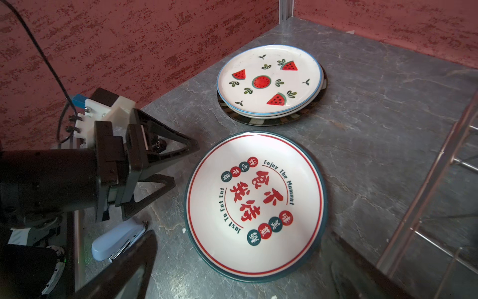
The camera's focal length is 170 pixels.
* **fingertips to the watermelon plate at <268, 80>:** Right by 7.3 cm, up by 4.2 cm, forward by 30.7 cm
* **the red-character plate at <254, 204> separation from fingertips:** 15.3 cm
* **distance, fingertips to the pale blue stapler:** 21.9 cm
